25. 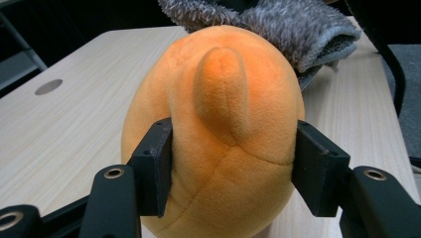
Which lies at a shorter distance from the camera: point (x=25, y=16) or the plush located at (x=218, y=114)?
the plush located at (x=218, y=114)
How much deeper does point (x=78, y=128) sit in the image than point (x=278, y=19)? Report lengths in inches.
about 5 inches
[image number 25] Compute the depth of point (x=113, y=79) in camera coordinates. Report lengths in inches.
about 14 inches
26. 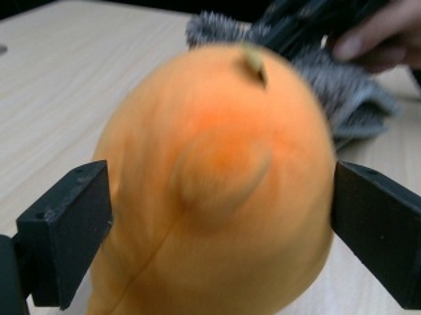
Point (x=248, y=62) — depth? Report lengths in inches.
about 4 inches
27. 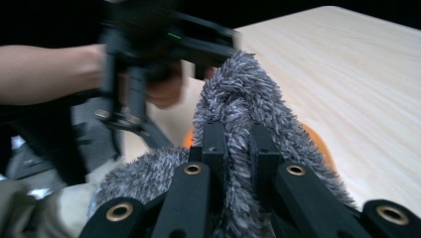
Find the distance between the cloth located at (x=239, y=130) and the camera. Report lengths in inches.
about 4 inches
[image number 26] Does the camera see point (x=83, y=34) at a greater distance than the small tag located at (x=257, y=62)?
yes
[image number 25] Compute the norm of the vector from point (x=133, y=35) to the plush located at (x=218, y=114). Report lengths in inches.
about 20 inches
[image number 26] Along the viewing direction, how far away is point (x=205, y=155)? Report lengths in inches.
about 4 inches
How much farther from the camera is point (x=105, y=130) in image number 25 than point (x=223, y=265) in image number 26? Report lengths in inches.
7 inches
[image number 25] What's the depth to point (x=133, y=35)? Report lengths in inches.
about 20 inches
